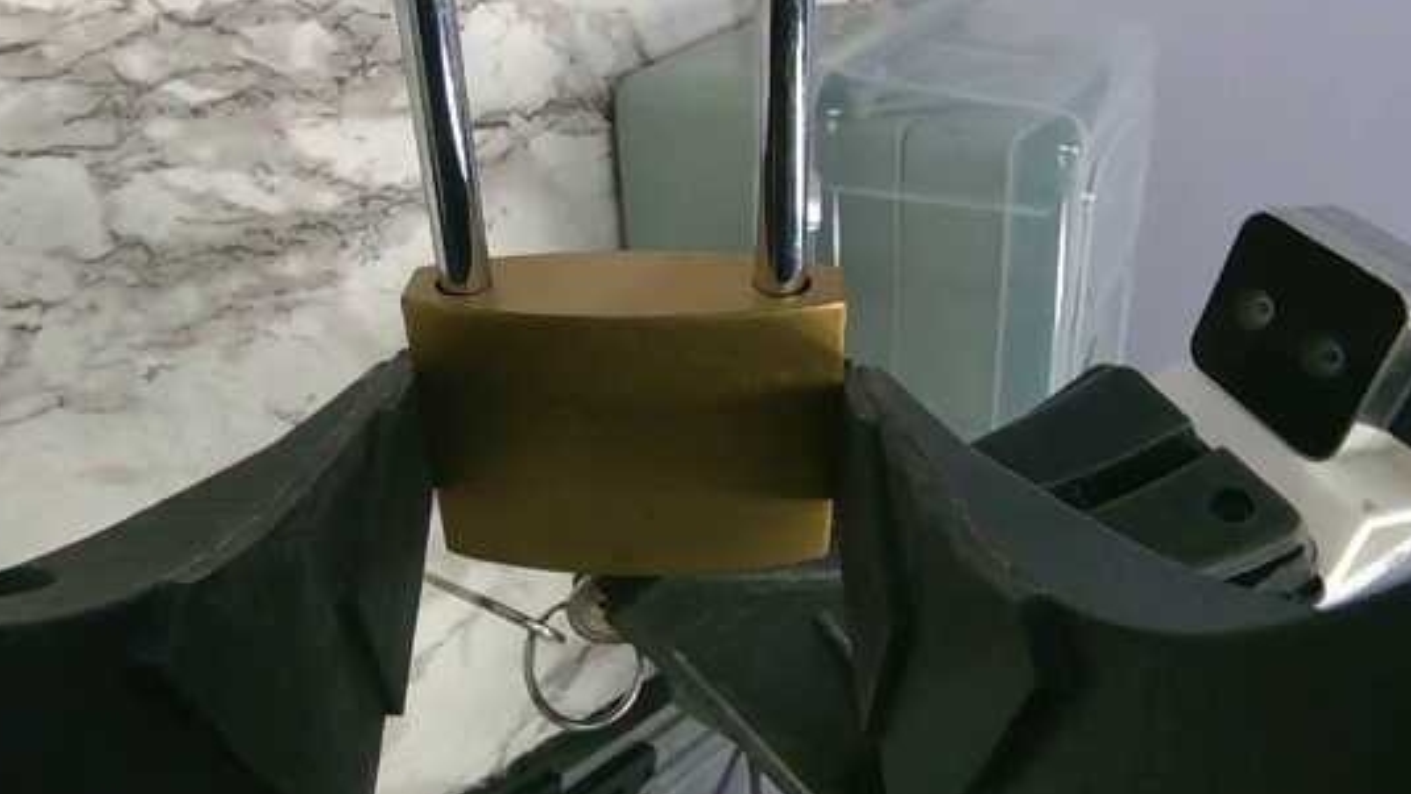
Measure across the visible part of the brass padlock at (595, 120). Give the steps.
Actual span: about 4.5 cm
Opposite edges: (418, 130), (808, 110)
Span in pixels = sqrt((808 - 418)^2 + (130 - 110)^2) = 391 px
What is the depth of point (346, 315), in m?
0.37
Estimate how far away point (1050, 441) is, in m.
0.20
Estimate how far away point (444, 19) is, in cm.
11.6
